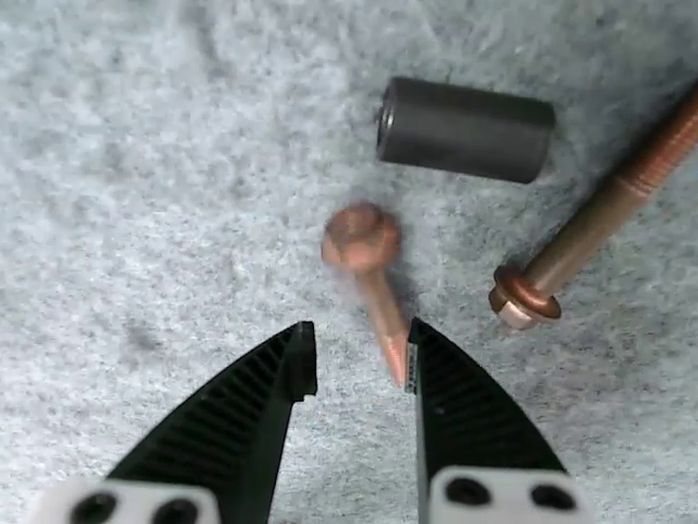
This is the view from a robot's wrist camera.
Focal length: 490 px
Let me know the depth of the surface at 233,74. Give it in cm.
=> 11.0cm.
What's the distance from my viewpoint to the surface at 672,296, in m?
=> 0.148m.
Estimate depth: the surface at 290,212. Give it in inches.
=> 5.3in.
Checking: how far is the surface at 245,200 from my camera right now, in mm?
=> 132mm.
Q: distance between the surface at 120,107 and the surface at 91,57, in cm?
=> 1.2cm.
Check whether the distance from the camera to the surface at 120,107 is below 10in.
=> Yes.
